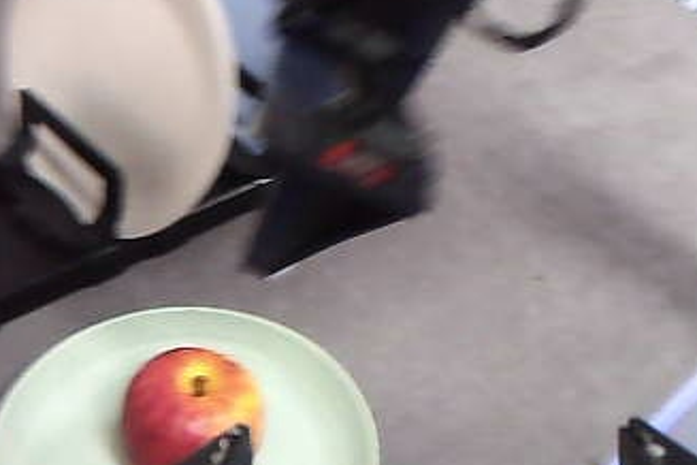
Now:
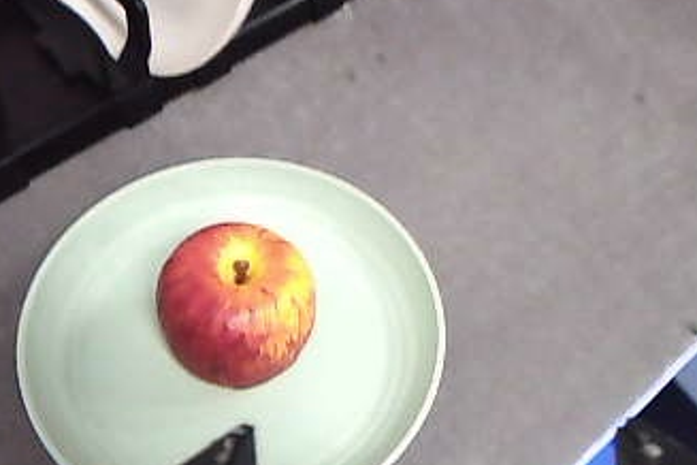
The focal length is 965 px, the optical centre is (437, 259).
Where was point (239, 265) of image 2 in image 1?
[199, 379]
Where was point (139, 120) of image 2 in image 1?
[104, 279]
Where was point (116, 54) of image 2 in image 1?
[87, 221]
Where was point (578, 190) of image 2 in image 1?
[490, 348]
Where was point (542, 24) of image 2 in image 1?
[455, 217]
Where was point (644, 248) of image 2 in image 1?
[548, 396]
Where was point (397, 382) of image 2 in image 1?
out of view
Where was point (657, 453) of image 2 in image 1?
on the gripper
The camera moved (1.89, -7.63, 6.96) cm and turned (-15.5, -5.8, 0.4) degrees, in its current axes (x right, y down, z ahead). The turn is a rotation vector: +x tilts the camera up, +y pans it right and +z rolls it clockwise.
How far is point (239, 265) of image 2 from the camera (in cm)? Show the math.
In image 1: (199, 379)
Lens distortion: small
Without the rotation = (199, 379) rotated by (15.5, 5.8, -0.4) degrees = (300, 118)
Disparity in y = 118 − 265 = -147 px
Pixels from centre = 118 − 259 = -141 px
Depth = (focal length × move down − pixels from centre × move ahead) ÷ disparity = (965 × (-7.63) − (-141) × 6.96) ÷ (-147) = (-7362.95 − (-981.36)) ÷ (-147) = -6381.59 ÷ (-147) = 43.4 cm
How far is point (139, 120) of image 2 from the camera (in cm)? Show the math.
In image 1: (104, 279)
Lens distortion: small
Without the rotation = (104, 279) rotated by (15.5, 5.8, -0.4) degrees = (201, 18)
Disparity in y = 18 − 120 = -102 px
Pixels from centre = 18 − 259 = -241 px
Depth = (focal length × move down − pixels from centre × move ahead) ÷ disparity = (965 × (-7.63) − (-241) × 6.96) ÷ (-102) = (-7362.95 − (-1677.36)) ÷ (-102) = -5685.59 ÷ (-102) = 55.7 cm
